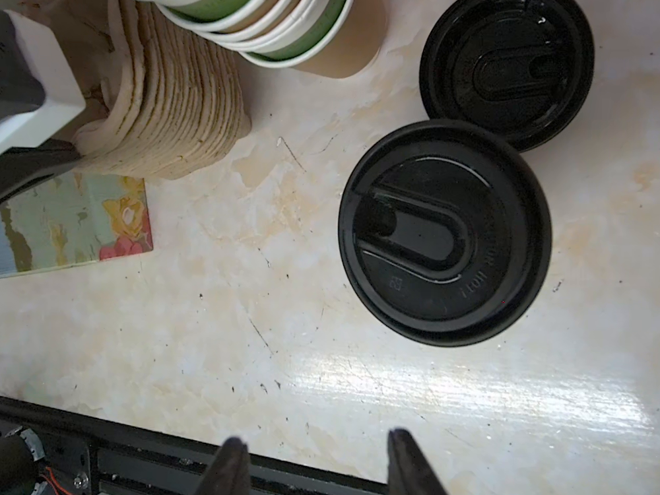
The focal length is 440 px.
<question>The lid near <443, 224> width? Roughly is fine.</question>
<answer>Just about 3 in.</answer>
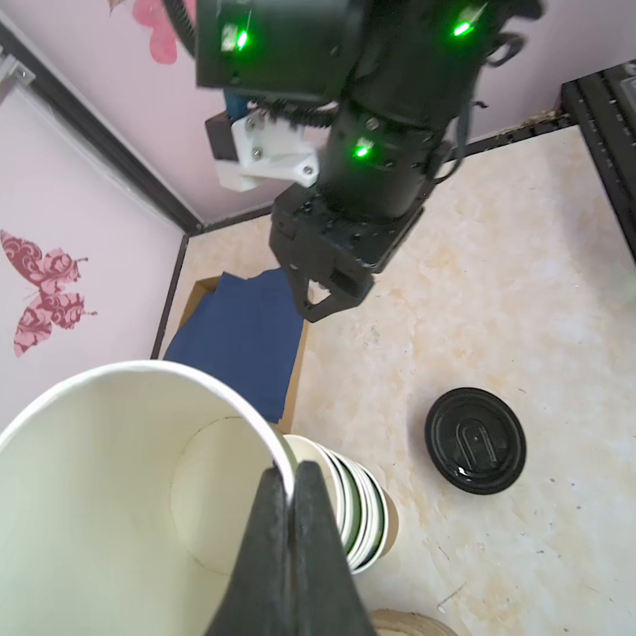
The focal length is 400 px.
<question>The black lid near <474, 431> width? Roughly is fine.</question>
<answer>Just about 3 in.</answer>
